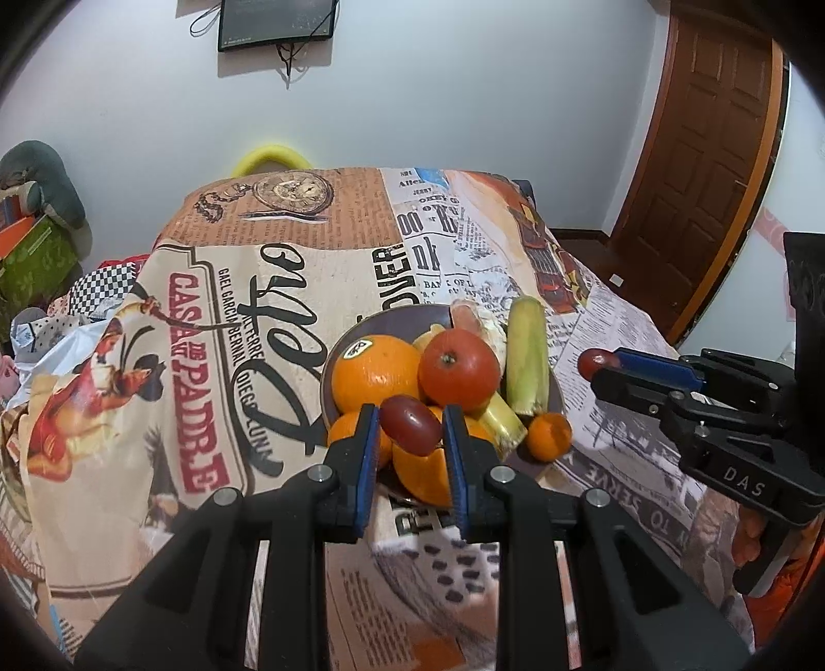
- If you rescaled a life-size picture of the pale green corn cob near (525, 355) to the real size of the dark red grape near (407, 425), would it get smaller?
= yes
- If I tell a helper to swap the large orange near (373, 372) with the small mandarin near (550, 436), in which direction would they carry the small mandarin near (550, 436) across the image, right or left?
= left
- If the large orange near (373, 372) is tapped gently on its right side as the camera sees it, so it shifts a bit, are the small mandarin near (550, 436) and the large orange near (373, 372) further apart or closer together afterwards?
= further apart
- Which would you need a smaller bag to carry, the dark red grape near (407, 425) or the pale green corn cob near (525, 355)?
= the dark red grape
